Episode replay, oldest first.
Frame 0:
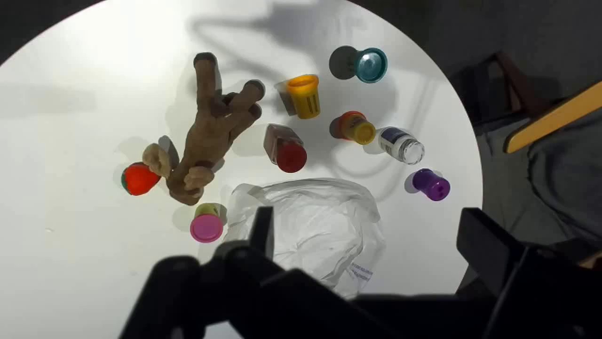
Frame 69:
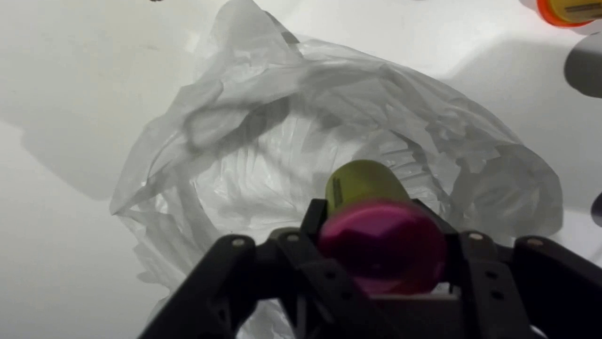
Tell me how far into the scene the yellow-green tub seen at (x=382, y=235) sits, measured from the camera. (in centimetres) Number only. 13.2
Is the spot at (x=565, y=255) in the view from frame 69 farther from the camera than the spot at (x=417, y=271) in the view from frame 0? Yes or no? no
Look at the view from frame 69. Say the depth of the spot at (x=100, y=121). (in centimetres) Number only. 29.6
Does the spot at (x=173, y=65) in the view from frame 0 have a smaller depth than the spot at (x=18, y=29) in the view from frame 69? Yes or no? no
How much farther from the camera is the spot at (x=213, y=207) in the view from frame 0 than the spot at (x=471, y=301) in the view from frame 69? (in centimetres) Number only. 49.8
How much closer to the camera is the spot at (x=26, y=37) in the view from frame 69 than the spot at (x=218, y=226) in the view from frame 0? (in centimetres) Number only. 28.0
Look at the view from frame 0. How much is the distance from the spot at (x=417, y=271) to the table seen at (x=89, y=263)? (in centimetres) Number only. 65.1
